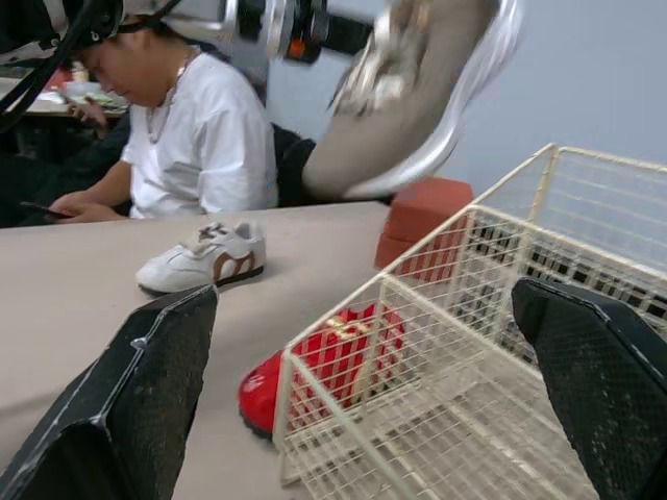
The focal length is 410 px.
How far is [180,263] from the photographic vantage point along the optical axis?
17.16 inches

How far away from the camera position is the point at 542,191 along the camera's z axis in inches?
11.49

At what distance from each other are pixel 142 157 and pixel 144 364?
0.984 metres

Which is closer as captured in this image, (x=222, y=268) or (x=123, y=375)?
(x=123, y=375)

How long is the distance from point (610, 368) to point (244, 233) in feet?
1.464

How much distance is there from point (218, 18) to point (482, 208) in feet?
0.732

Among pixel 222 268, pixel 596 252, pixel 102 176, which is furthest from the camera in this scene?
pixel 102 176

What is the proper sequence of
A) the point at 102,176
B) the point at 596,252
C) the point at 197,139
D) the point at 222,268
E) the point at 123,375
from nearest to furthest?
the point at 123,375 < the point at 596,252 < the point at 222,268 < the point at 197,139 < the point at 102,176

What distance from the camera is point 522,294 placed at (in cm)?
9.6

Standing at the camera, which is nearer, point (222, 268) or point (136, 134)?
point (222, 268)

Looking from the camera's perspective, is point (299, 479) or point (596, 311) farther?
point (299, 479)

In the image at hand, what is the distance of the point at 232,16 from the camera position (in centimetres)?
28.3

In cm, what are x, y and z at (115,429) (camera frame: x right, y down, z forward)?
(-3.1, 2.5, 5.8)

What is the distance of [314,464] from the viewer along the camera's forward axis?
0.263 m

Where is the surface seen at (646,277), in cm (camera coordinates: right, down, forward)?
(15.5, 1.2, 19.7)

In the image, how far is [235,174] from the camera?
2.589 feet

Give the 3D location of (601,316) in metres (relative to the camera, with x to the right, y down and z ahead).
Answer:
(0.048, 0.011, 0.071)

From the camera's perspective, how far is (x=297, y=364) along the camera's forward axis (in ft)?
0.711

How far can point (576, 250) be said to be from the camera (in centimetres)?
21.8

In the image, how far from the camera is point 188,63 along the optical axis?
84.6 cm

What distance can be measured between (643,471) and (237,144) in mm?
814

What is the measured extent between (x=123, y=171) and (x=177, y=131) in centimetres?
25.3

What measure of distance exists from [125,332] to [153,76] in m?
0.905
